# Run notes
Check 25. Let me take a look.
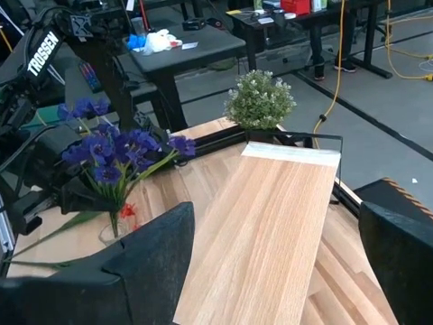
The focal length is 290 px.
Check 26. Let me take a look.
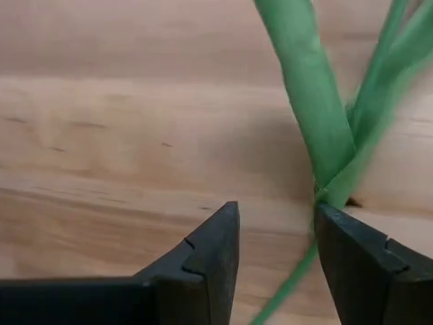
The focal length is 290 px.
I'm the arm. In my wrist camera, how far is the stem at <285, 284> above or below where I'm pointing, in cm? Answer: 3.8 centimeters down
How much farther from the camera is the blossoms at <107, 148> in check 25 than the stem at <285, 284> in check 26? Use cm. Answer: 23.7 centimeters
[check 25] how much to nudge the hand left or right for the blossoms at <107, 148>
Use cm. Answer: 19.3 centimeters left
